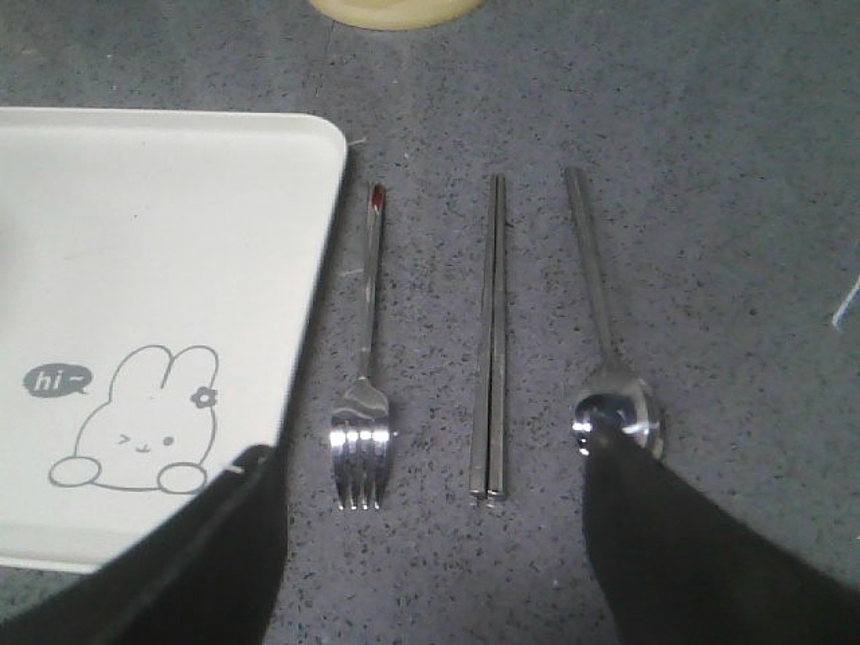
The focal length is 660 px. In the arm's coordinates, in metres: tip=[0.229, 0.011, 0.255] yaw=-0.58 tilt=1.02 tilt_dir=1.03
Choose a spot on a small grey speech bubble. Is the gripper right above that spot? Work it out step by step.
Small grey speech bubble: at (55, 379)
Where the gripper would land: below the picture
Gap right in the picture ≈ -0.185 m
Gap up in the picture ≈ 0.119 m
Picture right, in the arm's axes = (cos(yaw), sin(yaw)) = (cos(-0.58), sin(-0.58)) = (0.836, -0.548)
Picture up, in the arm's axes = (-sin(yaw), cos(yaw)) = (0.548, 0.836)
Move = gap right × picture right + gap up × picture up = -0.185 × (0.836, -0.548) + 0.119 × (0.548, 0.836) = (-0.089, 0.201) m
New position = tip + move = (0.229, 0.011) + (-0.089, 0.201) = (0.140, 0.212) m
Length of the move = √((-0.089)² + 0.201²) = 0.220 m
Lined up (within 0.02 m)? 0.220 ≥ 0.02, so no
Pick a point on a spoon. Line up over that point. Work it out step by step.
Spoon: at (613, 395)
Where the gripper would land: below the picture
Gap right in the picture ≈ 0.067 m
Gap up in the picture ≈ 0.100 m
Picture right, in the arm's axes = (cos(yaw), sin(yaw)) = (cos(-0.58), sin(-0.58)) = (0.836, -0.548)
Picture up, in the arm's axes = (-sin(yaw), cos(yaw)) = (0.548, 0.836)
Move = gap right × picture right + gap up × picture up = 0.067 × (0.836, -0.548) + 0.100 × (0.548, 0.836) = (0.111, 0.047) m
New position = tip + move = (0.229, 0.011) + (0.111, 0.047) = (0.340, 0.058) m
Length of the move = √(0.111² + 0.047²) = 0.121 m
Lined up to begin with (within 0.02 m)? 0.121 ≥ 0.02, so no
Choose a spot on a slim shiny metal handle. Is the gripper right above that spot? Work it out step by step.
Slim shiny metal handle: at (378, 191)
Where the gripper would land: below the picture
Gap right in the picture ≈ -0.040 m
Gap up in the picture ≈ 0.232 m
Picture right, in the arm's axes = (cos(yaw), sin(yaw)) = (cos(-0.58), sin(-0.58)) = (0.836, -0.548)
Picture up, in the arm's axes = (-sin(yaw), cos(yaw)) = (0.548, 0.836)
Move = gap right × picture right + gap up × picture up = -0.040 × (0.836, -0.548) + 0.232 × (0.548, 0.836) = (0.094, 0.216) m
New position = tip + move = (0.229, 0.011) + (0.094, 0.216) = (0.323, 0.227) m
Length of the move = √(0.094² + 0.216²) = 0.236 m
Lined up (within 0.02 m)? 0.236 ≥ 0.02, so no
